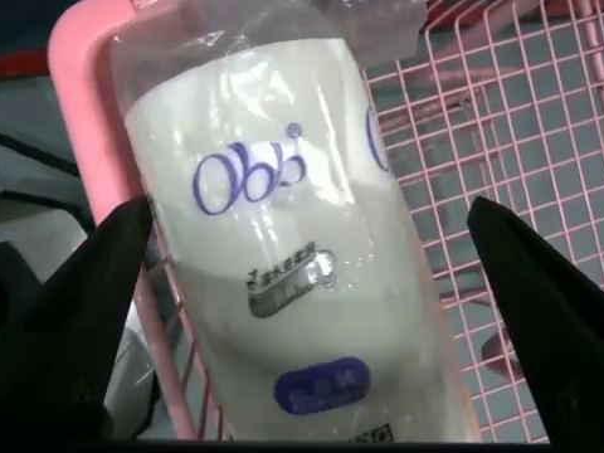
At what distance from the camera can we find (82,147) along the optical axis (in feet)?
0.42

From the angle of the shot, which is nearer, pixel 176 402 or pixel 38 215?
pixel 176 402

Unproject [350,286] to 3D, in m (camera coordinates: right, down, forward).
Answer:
(0.011, 0.014, 0.099)

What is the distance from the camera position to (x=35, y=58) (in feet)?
2.27

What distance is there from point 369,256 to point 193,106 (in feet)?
0.18

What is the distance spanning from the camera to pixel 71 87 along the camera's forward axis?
0.13 metres

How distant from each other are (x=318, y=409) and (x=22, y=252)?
62.8cm

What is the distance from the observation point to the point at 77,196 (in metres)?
0.76

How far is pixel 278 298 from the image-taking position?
0.323 ft

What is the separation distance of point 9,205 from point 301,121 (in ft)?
2.09

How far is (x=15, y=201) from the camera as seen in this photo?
0.57 meters

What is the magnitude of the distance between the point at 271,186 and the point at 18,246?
0.63 meters

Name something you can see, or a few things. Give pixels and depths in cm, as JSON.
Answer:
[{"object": "package", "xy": [291, 313], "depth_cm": 9.8}]

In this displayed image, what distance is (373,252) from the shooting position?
0.332 feet

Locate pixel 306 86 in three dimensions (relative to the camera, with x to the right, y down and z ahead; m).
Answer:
(0.001, -0.034, 0.100)

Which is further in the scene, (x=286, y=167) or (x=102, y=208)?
(x=102, y=208)

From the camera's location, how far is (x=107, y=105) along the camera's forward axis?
0.13m

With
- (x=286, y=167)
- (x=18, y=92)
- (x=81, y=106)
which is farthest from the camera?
(x=18, y=92)
